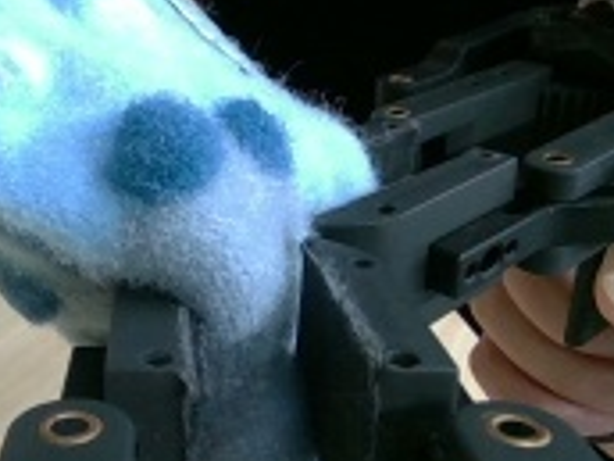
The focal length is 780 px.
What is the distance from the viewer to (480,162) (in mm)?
134

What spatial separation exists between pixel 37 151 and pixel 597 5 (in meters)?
0.16

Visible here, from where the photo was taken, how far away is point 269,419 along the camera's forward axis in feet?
0.30

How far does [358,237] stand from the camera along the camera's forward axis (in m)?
0.11

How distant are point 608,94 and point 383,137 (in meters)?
0.06

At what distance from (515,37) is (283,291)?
0.418ft

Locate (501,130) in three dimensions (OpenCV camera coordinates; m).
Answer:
(0.042, -0.022, 0.184)

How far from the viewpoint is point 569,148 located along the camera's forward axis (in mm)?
146

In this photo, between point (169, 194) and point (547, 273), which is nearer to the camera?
point (169, 194)

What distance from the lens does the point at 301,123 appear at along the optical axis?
0.12 meters

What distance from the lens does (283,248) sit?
10.1 cm

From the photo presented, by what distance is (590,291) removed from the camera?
16.7 cm

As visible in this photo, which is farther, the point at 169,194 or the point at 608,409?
the point at 608,409

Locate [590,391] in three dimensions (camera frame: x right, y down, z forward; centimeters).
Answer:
(6.9, 4.0, 20.3)

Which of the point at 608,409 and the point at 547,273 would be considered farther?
the point at 608,409

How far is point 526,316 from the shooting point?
201mm

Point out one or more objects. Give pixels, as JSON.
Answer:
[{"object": "blue glove", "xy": [12, 134]}]

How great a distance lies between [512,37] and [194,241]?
0.449 feet
